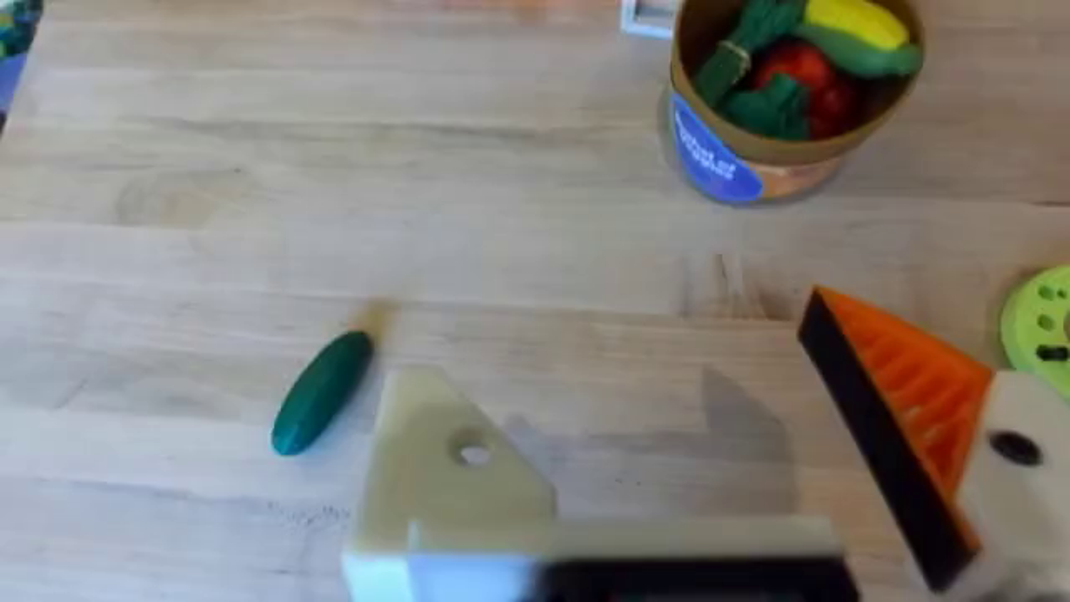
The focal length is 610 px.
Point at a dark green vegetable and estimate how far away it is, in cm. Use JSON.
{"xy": [325, 385], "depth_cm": 40.4}
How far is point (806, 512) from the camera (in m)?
0.38
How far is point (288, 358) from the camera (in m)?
0.44
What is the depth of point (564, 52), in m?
0.53
